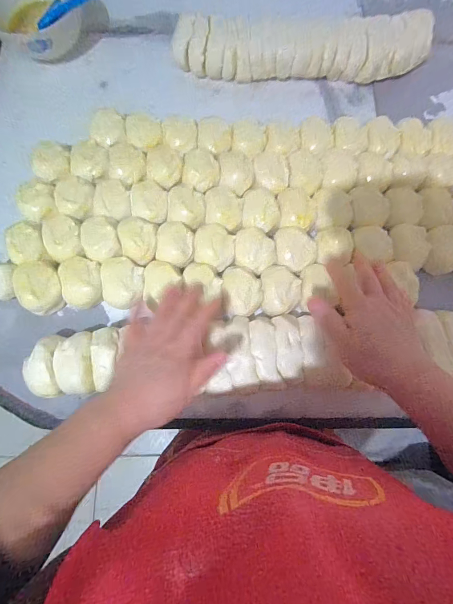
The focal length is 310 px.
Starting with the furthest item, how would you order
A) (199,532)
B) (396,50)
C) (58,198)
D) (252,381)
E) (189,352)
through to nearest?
(396,50) → (58,198) → (252,381) → (189,352) → (199,532)

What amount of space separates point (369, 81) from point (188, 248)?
40.1cm

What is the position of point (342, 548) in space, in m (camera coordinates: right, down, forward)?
(0.058, 0.122, 0.154)

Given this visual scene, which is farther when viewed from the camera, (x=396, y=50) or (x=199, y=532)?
(x=396, y=50)

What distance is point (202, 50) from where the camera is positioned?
0.453 m

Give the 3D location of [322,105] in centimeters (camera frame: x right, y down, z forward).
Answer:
(15.0, -30.6, 48.5)

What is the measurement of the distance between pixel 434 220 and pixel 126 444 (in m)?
0.447

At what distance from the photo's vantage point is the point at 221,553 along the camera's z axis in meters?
0.151

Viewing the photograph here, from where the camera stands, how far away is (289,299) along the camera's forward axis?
373mm

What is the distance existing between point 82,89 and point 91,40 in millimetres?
90

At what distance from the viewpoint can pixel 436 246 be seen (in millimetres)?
402

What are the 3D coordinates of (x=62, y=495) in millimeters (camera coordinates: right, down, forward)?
(-119, 140, 225)

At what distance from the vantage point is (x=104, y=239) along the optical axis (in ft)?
1.251

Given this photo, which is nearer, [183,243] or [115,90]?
[183,243]

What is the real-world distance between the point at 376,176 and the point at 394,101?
183mm

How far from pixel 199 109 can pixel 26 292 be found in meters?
0.360

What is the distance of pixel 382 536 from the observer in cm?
16.5

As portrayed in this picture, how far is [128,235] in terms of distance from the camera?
383 millimetres

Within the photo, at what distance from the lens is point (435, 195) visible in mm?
414

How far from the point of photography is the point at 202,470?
9.67 inches

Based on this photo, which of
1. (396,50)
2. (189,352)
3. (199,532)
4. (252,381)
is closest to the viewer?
(199,532)

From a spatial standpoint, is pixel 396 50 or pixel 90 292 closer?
pixel 90 292
